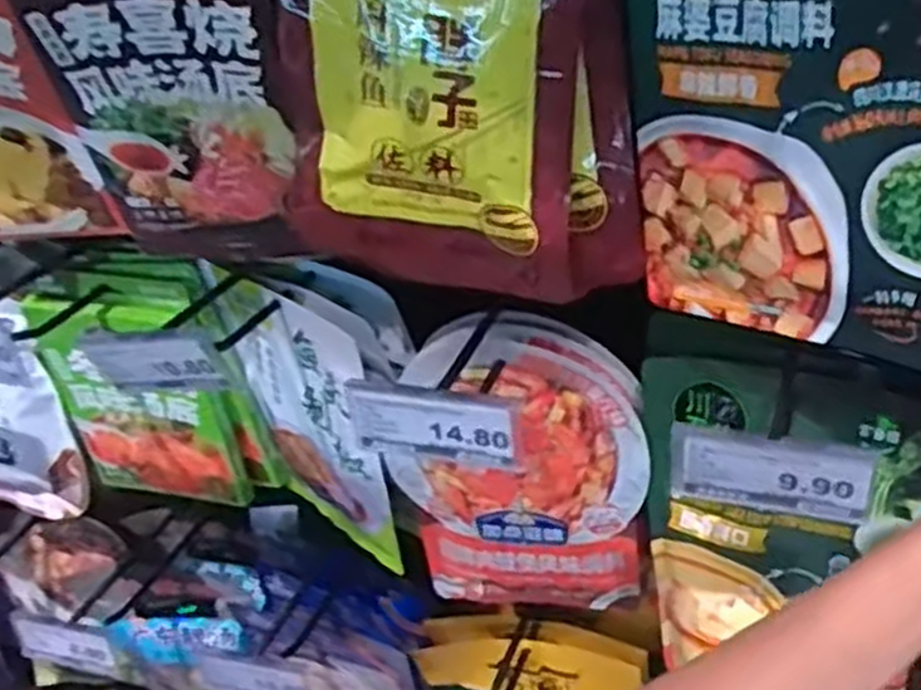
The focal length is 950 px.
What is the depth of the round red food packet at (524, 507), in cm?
67.2
